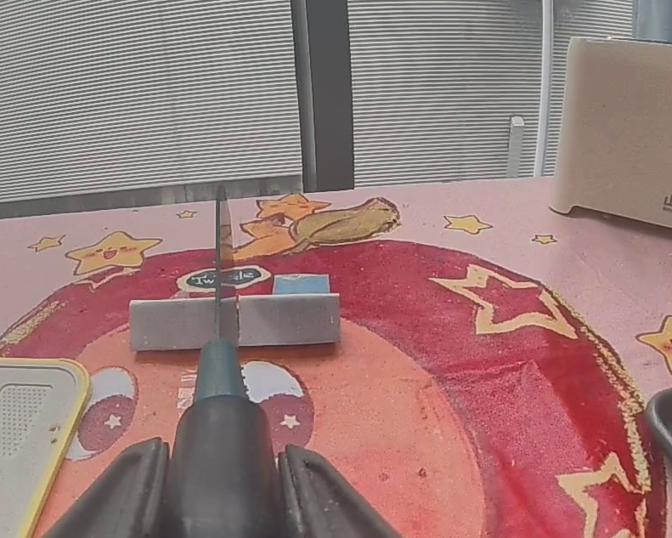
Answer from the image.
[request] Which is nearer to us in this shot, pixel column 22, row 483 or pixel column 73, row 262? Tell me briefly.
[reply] Going with pixel column 22, row 483.
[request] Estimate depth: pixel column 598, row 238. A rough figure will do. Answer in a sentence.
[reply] I'd estimate 36 cm.
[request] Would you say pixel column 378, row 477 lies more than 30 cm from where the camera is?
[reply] Nope
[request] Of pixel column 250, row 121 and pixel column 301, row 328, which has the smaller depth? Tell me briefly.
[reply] Pixel column 301, row 328, it seems.
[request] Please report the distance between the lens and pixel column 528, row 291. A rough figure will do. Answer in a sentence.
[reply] The camera is 29 cm from pixel column 528, row 291.
